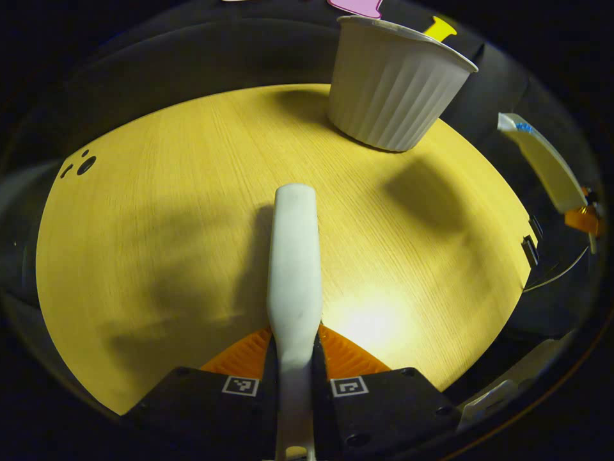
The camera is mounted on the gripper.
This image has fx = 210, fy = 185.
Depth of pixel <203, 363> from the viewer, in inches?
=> Looks like 4.5 inches.
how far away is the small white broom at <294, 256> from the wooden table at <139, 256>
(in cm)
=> Best guess: 15.5 centimeters.
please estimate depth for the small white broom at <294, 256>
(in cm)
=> The small white broom at <294, 256> sits about 12.0 centimeters away.
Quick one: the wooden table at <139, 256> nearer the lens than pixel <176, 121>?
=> yes
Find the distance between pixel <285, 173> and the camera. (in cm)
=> It's about 21.8 centimeters away.
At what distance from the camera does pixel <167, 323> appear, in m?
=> About 0.126 meters from the camera.
